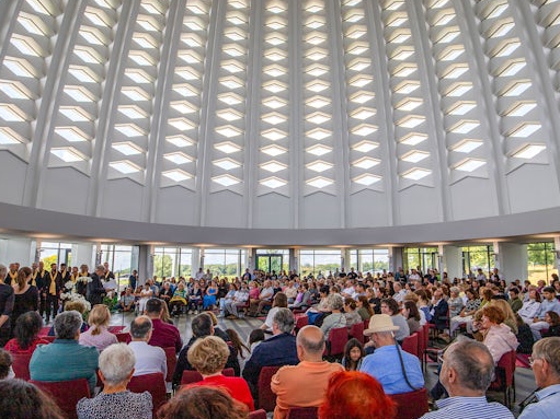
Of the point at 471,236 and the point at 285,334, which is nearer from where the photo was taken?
the point at 285,334

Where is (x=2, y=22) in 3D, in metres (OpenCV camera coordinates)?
(-10.16, -6.87, 15.42)

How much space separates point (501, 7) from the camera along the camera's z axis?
18940mm

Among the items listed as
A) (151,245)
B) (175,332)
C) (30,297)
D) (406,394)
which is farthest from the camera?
(151,245)

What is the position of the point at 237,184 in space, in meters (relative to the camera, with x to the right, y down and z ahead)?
(-2.57, -1.52, 24.83)

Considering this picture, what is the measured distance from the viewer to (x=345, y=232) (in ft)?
78.6

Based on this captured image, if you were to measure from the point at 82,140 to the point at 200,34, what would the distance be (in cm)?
932

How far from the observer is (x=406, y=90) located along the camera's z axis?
2376 centimetres

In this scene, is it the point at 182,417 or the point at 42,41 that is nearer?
the point at 182,417

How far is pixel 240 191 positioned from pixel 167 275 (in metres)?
7.17

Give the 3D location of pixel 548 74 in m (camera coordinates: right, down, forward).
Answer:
(11.02, -5.52, 16.28)

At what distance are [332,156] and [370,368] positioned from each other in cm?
2263

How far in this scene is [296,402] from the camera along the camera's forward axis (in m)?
3.04

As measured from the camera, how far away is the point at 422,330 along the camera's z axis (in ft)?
22.6

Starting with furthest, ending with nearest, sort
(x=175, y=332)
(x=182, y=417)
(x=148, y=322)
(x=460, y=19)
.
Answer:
(x=460, y=19)
(x=175, y=332)
(x=148, y=322)
(x=182, y=417)

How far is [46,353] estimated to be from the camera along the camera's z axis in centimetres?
349

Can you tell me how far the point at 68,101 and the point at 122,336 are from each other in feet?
56.3

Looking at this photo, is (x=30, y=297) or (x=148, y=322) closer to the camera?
(x=148, y=322)

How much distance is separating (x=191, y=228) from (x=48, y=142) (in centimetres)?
793

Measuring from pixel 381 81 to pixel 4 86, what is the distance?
18.3 m

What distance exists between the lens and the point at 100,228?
1963cm

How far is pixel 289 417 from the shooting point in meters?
2.71

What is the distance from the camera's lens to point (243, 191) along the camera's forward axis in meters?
24.5
